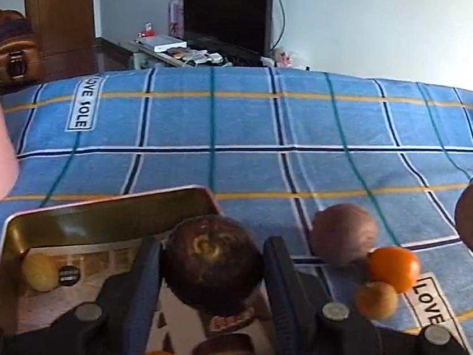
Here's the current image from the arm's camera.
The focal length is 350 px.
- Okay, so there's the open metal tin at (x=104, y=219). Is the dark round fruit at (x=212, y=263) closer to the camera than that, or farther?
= closer
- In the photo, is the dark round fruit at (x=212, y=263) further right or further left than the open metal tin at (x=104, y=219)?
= right
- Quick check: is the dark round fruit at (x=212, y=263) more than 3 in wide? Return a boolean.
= false
